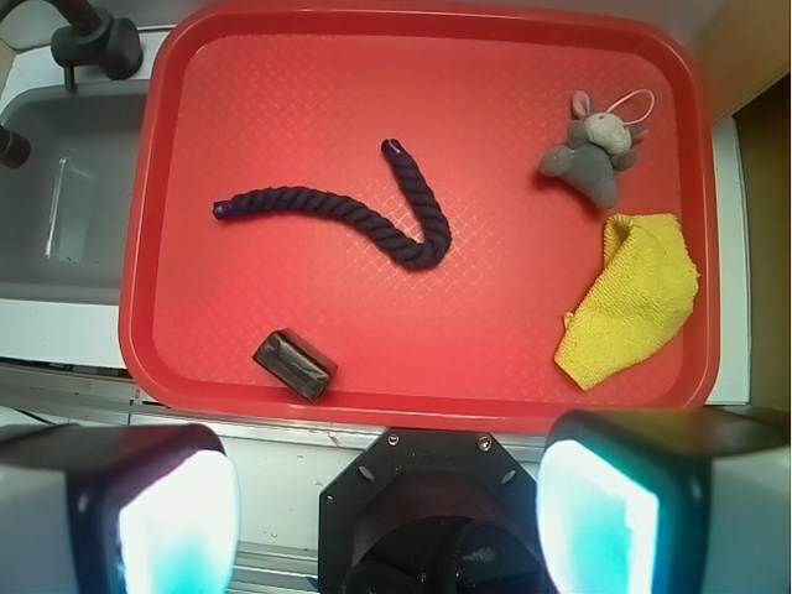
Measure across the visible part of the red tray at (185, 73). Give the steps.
True size ~ 41.8 cm
Edges: (133, 201), (715, 228)
Size in pixels = sqrt((715 - 133)**2 + (228 - 201)**2) = 583 px
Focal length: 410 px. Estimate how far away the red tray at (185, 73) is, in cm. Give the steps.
Depth = focal length * true size / size in pixels = 410 * 41.8 / 583 = 29.4 cm
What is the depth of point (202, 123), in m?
0.306
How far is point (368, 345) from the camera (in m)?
0.288
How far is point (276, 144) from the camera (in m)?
0.303
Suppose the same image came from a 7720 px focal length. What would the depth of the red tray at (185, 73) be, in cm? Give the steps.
Depth = focal length * true size / size in pixels = 7720 * 41.8 / 583 = 553.5 cm
